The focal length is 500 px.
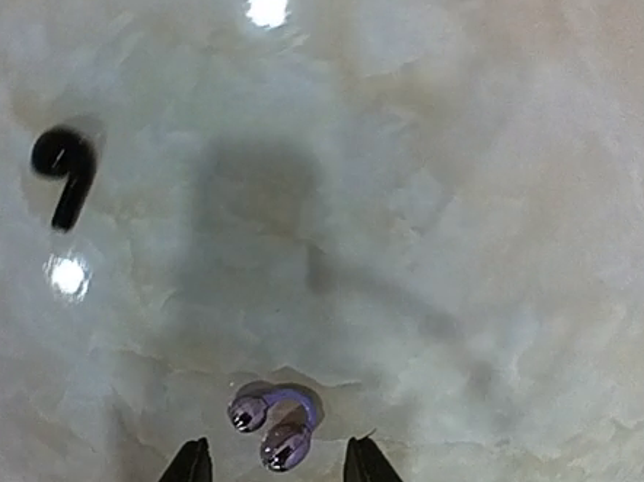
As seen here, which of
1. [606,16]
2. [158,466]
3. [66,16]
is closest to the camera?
[66,16]

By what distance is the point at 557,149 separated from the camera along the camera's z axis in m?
0.15

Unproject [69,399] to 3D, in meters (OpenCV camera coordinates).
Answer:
(-0.088, 0.058, 0.154)

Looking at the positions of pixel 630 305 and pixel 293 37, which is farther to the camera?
pixel 630 305

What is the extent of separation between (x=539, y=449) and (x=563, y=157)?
12.1cm

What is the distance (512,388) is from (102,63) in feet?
0.59

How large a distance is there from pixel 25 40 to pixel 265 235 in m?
0.10

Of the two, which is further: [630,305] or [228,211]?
[630,305]

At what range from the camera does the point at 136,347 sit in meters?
0.15

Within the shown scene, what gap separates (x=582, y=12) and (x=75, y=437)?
0.23m

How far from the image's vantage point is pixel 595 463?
0.20m

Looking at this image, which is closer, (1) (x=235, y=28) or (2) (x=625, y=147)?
(1) (x=235, y=28)

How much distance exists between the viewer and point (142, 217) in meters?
0.14

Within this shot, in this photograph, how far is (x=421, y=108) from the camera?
0.467 ft

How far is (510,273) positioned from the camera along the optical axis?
6.34 inches

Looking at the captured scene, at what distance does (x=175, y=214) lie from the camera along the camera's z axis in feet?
0.46

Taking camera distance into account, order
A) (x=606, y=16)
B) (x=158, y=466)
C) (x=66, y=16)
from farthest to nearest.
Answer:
(x=158, y=466), (x=606, y=16), (x=66, y=16)

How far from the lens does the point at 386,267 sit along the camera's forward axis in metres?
0.15

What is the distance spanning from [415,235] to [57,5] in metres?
0.13

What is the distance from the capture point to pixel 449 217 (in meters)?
0.15

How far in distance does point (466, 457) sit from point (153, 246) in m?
0.14

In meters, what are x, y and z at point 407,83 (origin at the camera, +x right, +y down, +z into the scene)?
(0.026, -0.046, 0.140)

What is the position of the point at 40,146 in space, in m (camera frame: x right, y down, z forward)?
(-0.080, -0.026, 0.123)
